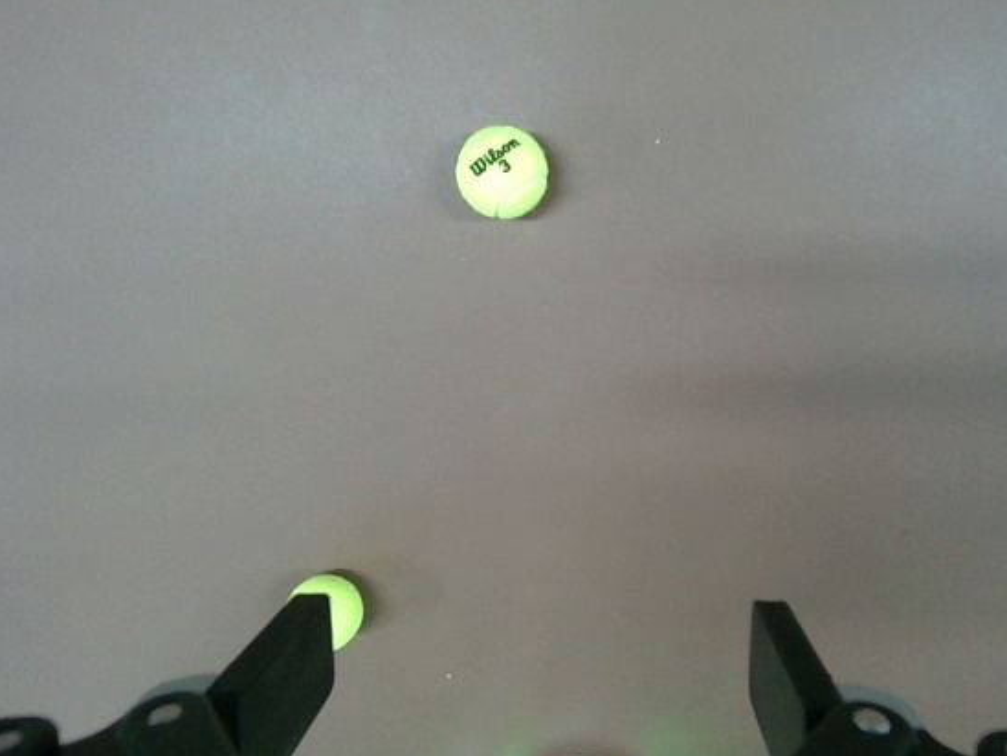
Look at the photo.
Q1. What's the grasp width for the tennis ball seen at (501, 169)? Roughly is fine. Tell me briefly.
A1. Looks like 3 inches.

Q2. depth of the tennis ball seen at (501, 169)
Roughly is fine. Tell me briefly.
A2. Around 20 inches.

